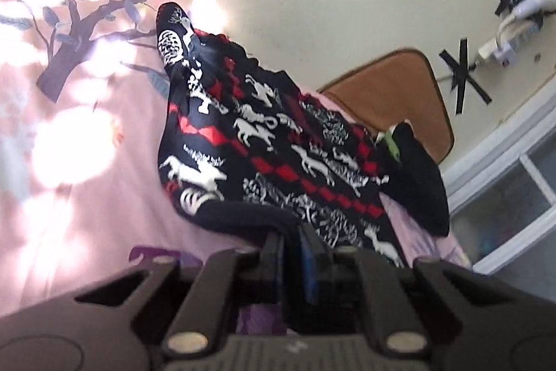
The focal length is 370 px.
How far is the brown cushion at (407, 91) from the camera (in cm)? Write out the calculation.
Real size ≈ 18.6 cm
Endpoints: (376, 131), (429, 63)
Apparent size = √((429 - 376)² + (131 - 63)²) = 86 px
Distance from the camera = focal length × real size / apparent size = 370 × 18.6 / 86 = 80.0 cm
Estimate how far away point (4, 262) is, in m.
0.150
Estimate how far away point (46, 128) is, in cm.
22.6
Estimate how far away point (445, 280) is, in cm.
8.2
